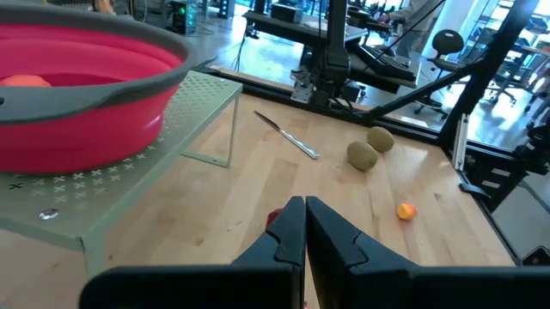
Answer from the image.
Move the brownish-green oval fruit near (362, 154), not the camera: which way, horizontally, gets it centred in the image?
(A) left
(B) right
A
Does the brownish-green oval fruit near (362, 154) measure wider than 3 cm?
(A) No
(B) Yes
B
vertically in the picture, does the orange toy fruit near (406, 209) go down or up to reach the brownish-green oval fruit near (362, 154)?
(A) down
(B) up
B
